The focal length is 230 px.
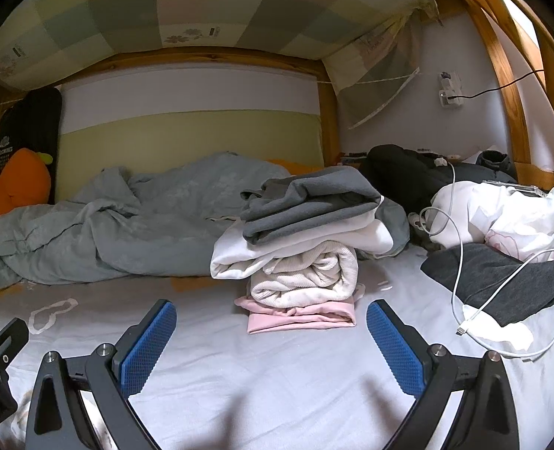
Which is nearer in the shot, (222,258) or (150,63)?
(222,258)

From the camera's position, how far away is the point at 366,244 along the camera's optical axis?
26.8 centimetres

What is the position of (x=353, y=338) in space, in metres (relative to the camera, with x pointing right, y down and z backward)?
(0.085, 0.124, -0.221)

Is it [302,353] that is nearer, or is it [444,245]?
[302,353]

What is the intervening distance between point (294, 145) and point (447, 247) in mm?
1009

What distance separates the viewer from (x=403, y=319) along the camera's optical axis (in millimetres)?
228

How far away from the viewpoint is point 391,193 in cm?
61.4

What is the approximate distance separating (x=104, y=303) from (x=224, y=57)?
118.3 cm

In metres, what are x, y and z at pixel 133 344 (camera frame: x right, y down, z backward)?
(-0.053, 0.044, -0.064)

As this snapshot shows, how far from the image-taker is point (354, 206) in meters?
0.237

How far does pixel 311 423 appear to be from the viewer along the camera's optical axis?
0.120 meters

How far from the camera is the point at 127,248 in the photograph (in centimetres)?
41.9

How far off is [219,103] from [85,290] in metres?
1.000

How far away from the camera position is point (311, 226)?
0.236m

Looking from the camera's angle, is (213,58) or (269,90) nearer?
(213,58)

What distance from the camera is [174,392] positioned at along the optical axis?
0.150m

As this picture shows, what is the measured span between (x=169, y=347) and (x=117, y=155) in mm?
983

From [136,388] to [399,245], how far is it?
0.528 meters

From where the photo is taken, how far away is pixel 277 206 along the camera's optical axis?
0.241 meters

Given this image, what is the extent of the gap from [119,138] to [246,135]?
633mm

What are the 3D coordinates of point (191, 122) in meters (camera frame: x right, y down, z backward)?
(-0.406, -0.495, -0.964)

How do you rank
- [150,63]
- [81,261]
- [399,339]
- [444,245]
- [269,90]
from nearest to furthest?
[399,339] → [444,245] → [81,261] → [150,63] → [269,90]

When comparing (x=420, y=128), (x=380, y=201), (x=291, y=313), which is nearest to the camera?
(x=380, y=201)
